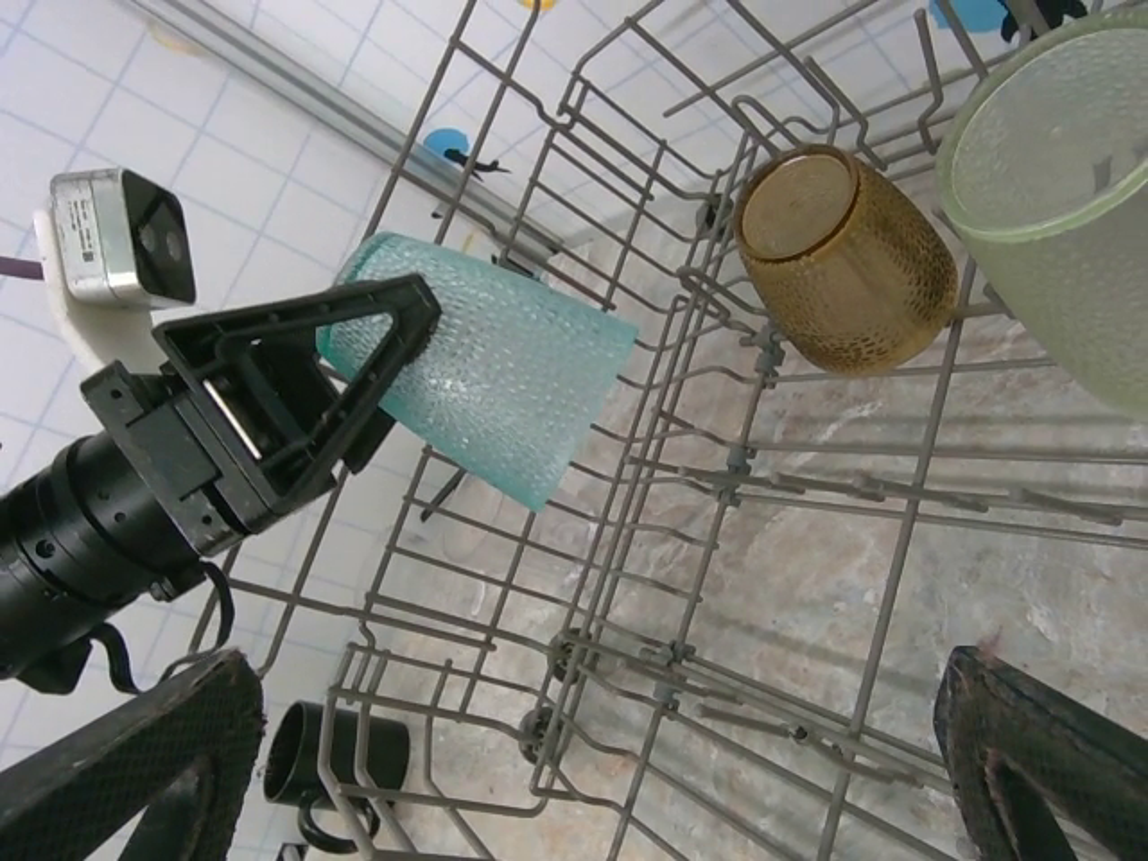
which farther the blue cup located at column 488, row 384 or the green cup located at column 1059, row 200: blue cup
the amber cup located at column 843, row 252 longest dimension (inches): 4
